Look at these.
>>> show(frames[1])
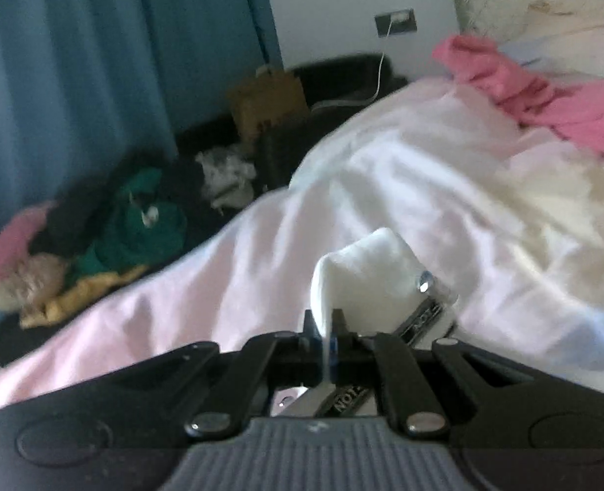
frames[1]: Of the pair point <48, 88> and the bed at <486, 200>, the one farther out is point <48, 88>.
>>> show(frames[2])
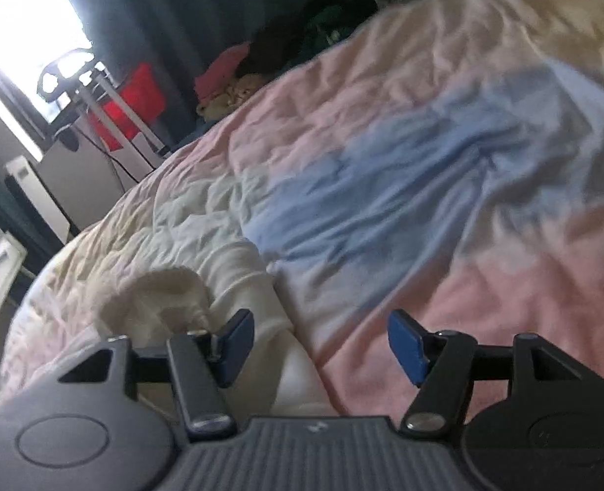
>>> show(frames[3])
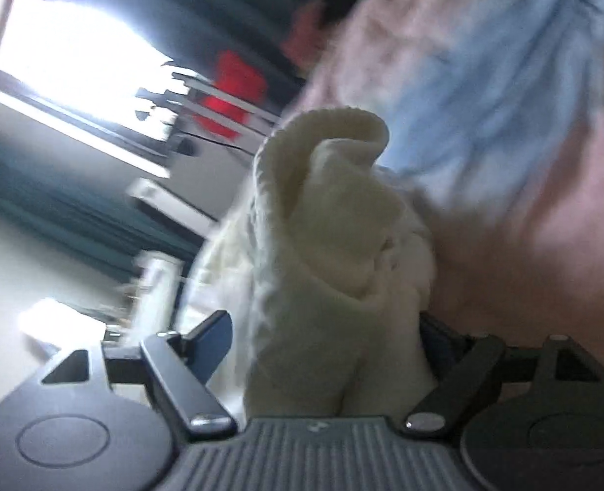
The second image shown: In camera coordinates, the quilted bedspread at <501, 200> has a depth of 0.23 m.
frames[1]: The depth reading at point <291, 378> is 0.09 m.
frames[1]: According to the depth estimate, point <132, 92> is 1.15 m from the camera.
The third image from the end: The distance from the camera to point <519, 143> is 0.43 m.
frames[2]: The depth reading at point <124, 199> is 0.65 m.
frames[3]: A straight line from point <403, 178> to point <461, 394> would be 0.25 m long.
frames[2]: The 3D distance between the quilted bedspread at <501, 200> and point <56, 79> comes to 1.22 m.
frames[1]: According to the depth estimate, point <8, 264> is 0.80 m from the camera.
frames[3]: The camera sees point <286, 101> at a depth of 1.46 m.
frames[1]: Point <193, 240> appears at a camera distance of 0.82 m.
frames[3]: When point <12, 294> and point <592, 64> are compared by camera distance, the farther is point <12, 294>.
